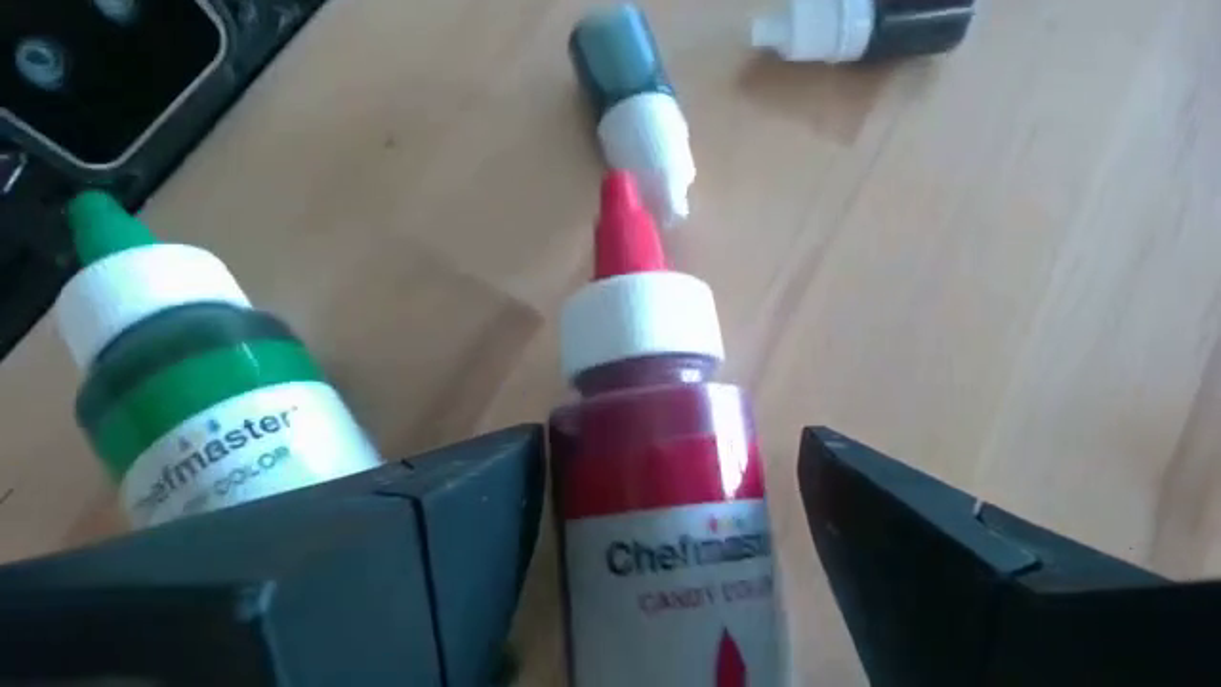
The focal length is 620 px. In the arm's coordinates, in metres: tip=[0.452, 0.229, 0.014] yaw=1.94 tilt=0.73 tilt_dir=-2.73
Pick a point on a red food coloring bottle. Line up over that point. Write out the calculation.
Red food coloring bottle: at (657, 439)
Spot straight below the gripper: (681, 449)
Offset right in the image ~ -0.004 m
Offset up in the image ~ -0.003 m
Image right, in the arm's axes = (cos(yaw), sin(yaw)) = (cos(1.94), sin(1.94)) = (-0.361, 0.933)
Image up, in the arm's axes = (-sin(yaw), cos(yaw)) = (-0.933, -0.361)
Move = offset right * image right + offset up * image up = -0.004 * (-0.361, 0.933) + (-0.003) * (-0.933, -0.361) = (0.004, -0.003) m
New position = tip + move = (0.452, 0.229) + (0.004, -0.003) = (0.456, 0.226) m
Length of the move = sqrt(0.004**2 + (-0.003)**2) = 0.005 m
Lined up before moving (within 0.02 m)? 0.005 < 0.02, so yes
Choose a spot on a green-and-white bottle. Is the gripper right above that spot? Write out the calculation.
Green-and-white bottle: at (182, 382)
Spot straight below the gripper: (681, 449)
Offset right in the image ~ -0.076 m
Offset up in the image ~ 0.006 m
Image right, in the arm's axes = (cos(yaw), sin(yaw)) = (cos(1.94), sin(1.94)) = (-0.361, 0.933)
Image up, in the arm's axes = (-sin(yaw), cos(yaw)) = (-0.933, -0.361)
Move = offset right * image right + offset up * image up = -0.076 * (-0.361, 0.933) + 0.006 * (-0.933, -0.361) = (0.022, -0.073) m
New position = tip + move = (0.452, 0.229) + (0.022, -0.073) = (0.474, 0.156) m
Length of the move = sqrt(0.022**2 + (-0.073)**2) = 0.076 m
Lined up (within 0.02 m)? 0.076 >= 0.02, so no
